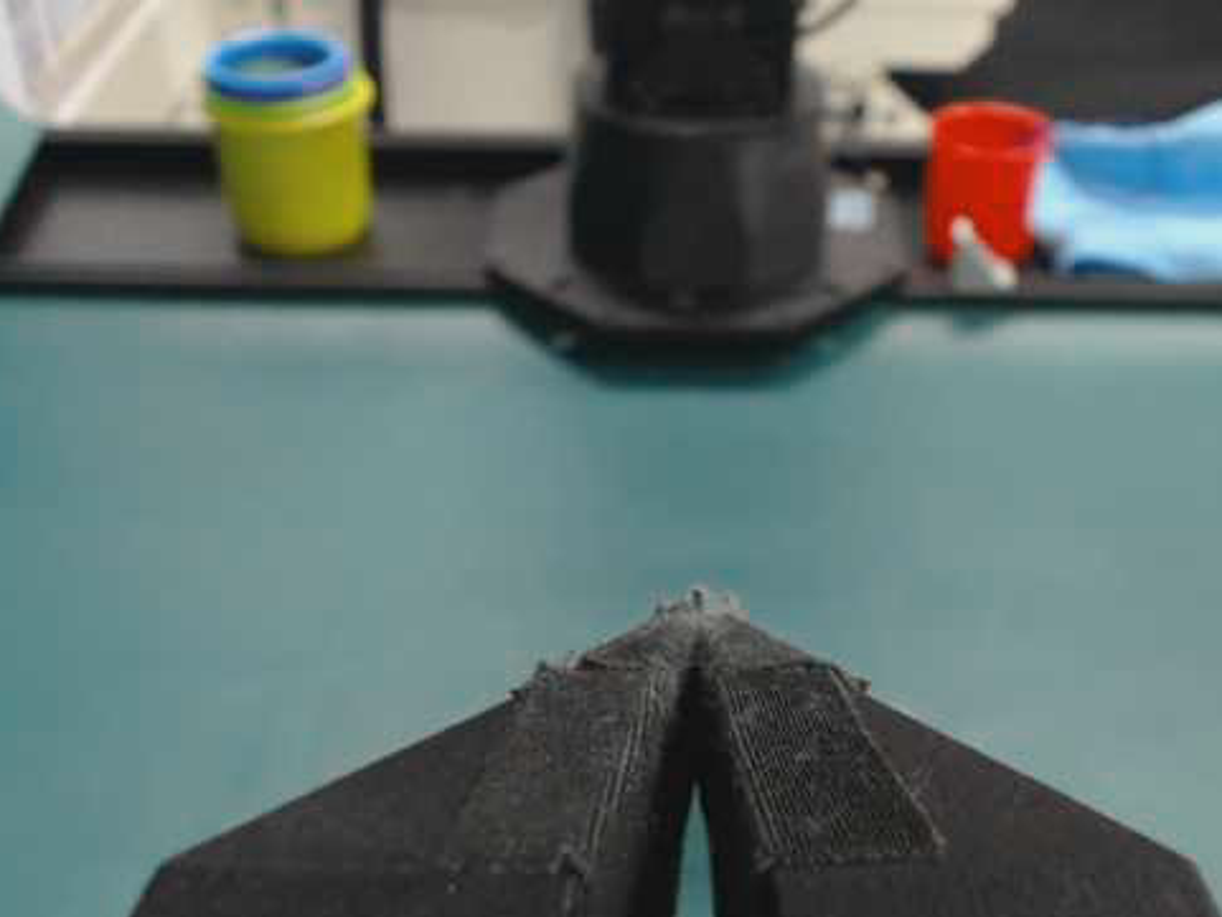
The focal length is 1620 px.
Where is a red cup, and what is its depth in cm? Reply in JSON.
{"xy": [989, 171], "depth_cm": 82.6}
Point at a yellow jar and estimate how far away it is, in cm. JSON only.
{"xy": [293, 140], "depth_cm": 82.0}
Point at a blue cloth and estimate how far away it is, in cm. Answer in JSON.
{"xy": [1185, 191], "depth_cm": 90.3}
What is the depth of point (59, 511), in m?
0.687
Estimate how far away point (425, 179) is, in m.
0.940
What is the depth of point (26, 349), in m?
0.828
